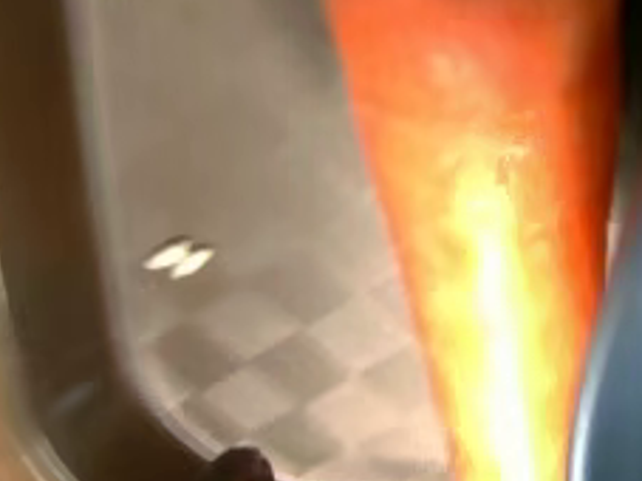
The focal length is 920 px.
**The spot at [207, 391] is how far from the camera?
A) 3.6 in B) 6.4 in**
B

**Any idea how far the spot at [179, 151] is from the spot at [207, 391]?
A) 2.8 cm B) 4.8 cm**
B

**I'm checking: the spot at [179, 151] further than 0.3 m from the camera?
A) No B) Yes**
A

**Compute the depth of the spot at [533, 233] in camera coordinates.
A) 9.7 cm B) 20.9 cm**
A

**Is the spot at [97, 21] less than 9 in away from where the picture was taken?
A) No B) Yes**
B

